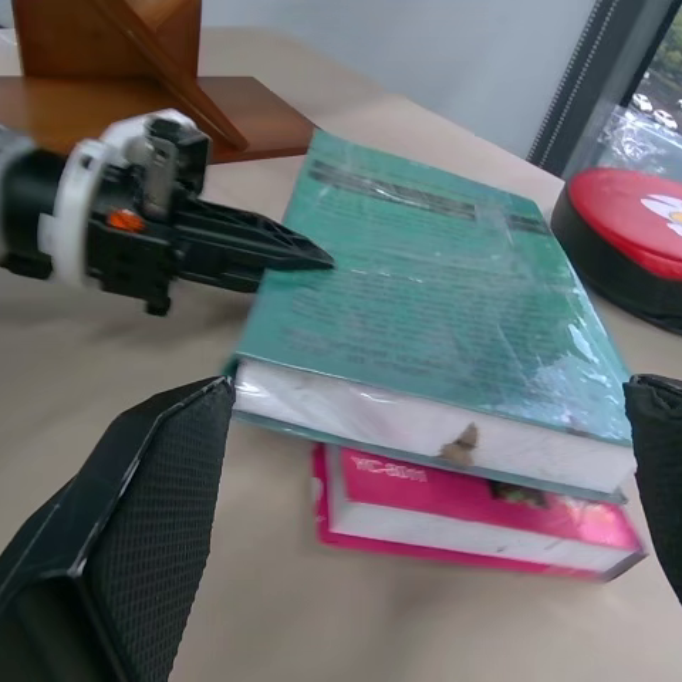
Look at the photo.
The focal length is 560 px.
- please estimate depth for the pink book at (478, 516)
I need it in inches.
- around 8.7 inches
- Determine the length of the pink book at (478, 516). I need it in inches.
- around 5.5 inches
